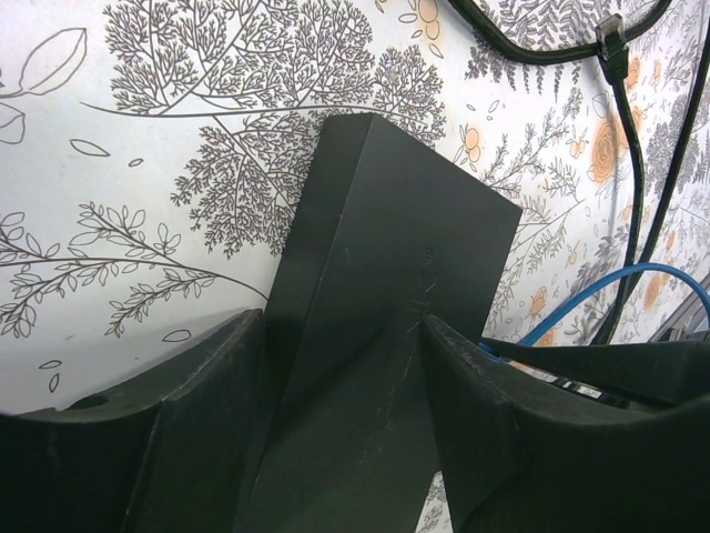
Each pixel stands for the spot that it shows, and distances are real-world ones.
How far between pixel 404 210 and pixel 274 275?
0.050 metres

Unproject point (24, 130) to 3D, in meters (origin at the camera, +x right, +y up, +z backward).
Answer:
(-0.076, 0.033, -0.101)

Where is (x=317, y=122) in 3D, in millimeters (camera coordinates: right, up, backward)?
(-10, 51, -150)

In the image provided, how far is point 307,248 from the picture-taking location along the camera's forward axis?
0.464ft

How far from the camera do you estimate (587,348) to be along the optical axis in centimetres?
18.4

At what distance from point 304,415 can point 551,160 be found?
208 millimetres

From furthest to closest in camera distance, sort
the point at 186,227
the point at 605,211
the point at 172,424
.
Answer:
1. the point at 605,211
2. the point at 186,227
3. the point at 172,424

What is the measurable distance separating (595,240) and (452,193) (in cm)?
21.3

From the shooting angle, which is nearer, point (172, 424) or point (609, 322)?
point (172, 424)

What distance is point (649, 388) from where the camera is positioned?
148 mm

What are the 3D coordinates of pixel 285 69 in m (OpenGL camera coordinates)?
(-0.019, 0.064, -0.138)

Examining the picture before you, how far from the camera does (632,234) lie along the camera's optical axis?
0.338m

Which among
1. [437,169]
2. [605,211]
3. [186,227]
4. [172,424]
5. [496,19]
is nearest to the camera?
[172,424]

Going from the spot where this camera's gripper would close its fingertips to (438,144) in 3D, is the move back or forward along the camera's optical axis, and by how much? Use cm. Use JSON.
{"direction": "forward", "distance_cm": 4.1}

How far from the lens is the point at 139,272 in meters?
0.125

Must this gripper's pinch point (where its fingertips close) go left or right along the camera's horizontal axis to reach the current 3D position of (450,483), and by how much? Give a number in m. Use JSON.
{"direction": "right", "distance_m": 0.027}

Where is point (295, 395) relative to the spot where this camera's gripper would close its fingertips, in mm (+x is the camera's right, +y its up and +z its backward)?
(-15, -21, 13)

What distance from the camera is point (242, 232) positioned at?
14.2 centimetres

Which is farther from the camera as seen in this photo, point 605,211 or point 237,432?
point 605,211

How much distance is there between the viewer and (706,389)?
13.1 centimetres

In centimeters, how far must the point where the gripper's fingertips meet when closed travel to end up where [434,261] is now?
4.3

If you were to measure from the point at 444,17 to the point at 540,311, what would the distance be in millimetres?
195

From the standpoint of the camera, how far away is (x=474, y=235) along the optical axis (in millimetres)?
177

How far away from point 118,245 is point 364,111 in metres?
0.097

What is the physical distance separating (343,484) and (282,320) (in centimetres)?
6.9

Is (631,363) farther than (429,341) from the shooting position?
Yes

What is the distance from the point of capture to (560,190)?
26.9cm
